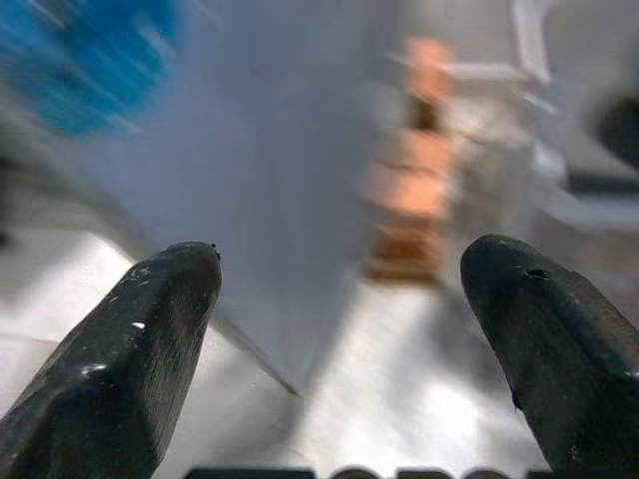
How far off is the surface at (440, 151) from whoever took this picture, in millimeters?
837mm

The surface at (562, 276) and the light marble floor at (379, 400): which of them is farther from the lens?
the light marble floor at (379, 400)

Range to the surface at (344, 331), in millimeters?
820mm

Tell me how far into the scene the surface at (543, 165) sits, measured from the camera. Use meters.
0.470m

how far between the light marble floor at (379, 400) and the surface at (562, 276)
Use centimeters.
73.0cm

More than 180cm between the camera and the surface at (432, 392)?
no

